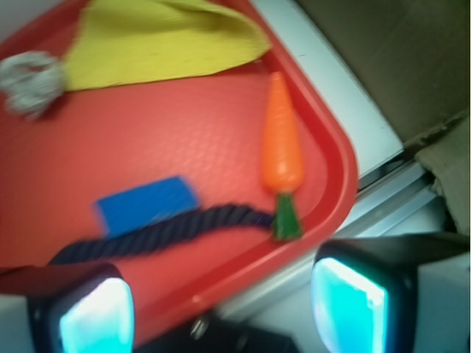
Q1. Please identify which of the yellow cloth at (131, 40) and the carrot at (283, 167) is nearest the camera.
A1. The carrot is nearer.

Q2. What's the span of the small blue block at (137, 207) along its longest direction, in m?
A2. Probably 0.065 metres.

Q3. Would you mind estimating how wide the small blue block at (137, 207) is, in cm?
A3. My estimate is 2.7 centimetres.

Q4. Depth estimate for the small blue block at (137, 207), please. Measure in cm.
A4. It's 17.1 centimetres away.

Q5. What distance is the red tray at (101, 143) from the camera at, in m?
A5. Estimated at 0.198 metres.

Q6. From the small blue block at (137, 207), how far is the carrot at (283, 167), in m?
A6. I'd say 0.106 metres.

